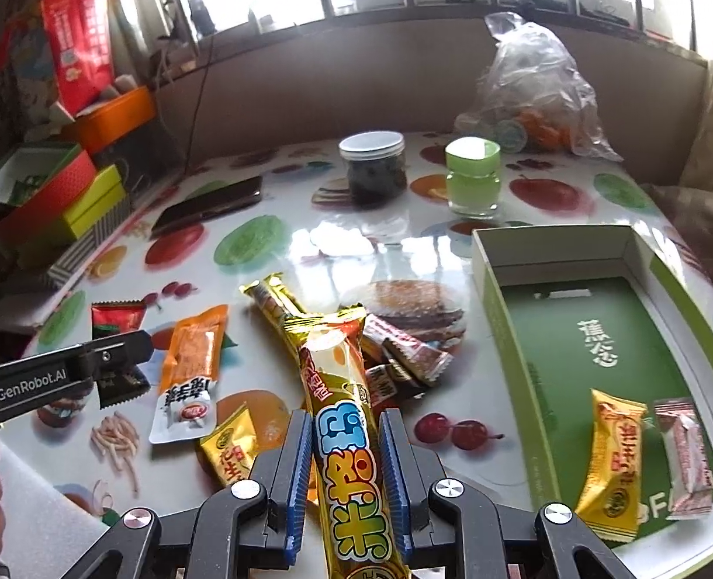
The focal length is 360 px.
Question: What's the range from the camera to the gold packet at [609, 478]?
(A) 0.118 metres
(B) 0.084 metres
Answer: A

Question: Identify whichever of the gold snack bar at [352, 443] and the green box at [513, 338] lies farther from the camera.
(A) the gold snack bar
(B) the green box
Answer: B

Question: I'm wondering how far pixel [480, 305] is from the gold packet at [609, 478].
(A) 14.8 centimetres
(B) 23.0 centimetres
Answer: A

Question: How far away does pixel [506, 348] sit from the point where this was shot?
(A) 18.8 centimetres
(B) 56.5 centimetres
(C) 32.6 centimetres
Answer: A

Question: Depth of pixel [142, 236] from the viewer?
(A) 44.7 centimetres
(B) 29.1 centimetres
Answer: A

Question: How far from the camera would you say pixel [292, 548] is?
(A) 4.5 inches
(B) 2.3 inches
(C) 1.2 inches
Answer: B

